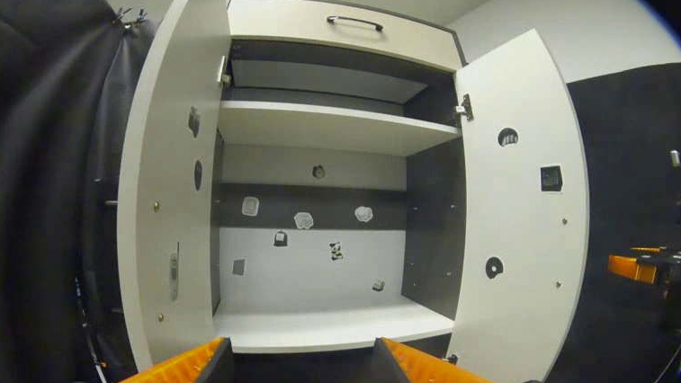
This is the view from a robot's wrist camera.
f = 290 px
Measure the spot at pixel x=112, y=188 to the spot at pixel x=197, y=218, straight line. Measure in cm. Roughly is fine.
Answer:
Best guess: 55 cm.
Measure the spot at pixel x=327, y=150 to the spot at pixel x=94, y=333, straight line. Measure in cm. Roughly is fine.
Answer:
Best guess: 90 cm.
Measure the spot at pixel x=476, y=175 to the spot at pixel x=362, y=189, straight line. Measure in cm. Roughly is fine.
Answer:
Best guess: 31 cm.
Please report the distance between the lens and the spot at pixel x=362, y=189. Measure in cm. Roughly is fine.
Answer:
73 cm, roughly.
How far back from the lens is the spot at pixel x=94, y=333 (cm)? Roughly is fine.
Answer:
Roughly 49 cm from the viewpoint.
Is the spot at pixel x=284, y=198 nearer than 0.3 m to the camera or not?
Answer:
No.
